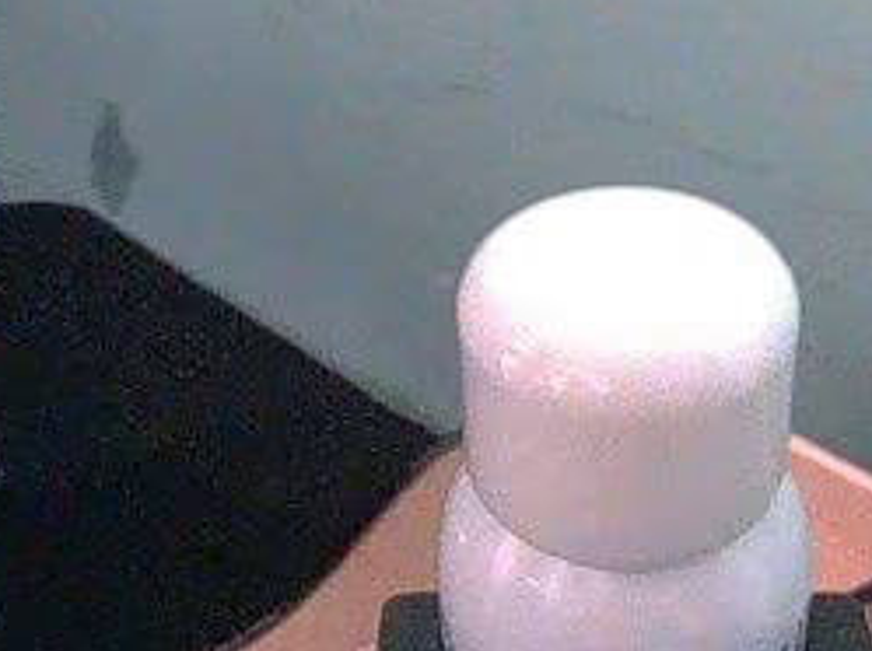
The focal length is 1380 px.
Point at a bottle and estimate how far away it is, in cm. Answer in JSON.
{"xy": [625, 526], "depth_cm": 12.4}
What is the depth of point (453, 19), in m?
0.590
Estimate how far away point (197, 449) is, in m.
0.632
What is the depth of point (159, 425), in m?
0.652
